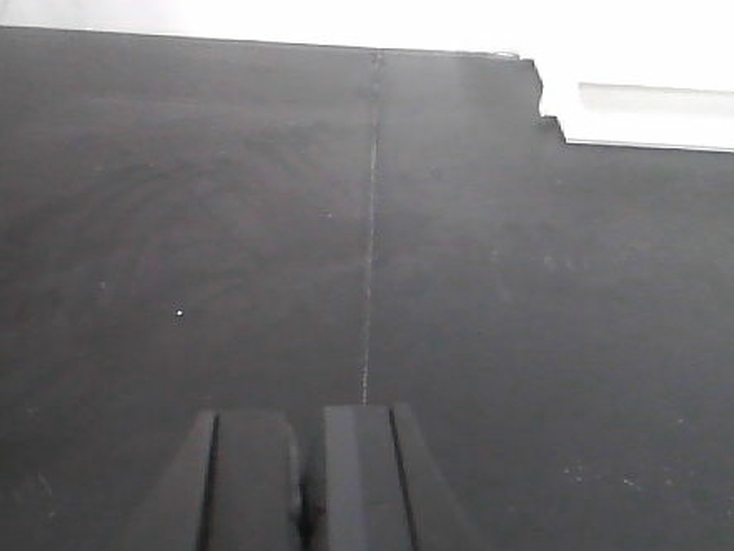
### is the camera less than 200 mm away from the point at 87,545
Return a boolean.
False

### How far do you reckon the point at 611,446 is from the point at 87,545? A rough figure will do.
Roughly 206 mm.

### Now find how far the point at 508,222 is from the point at 313,501. A rough figure will do.
Roughly 416 mm.

### Could you check which is nearer to the camera, the point at 611,446 or the point at 508,222?
The point at 611,446.

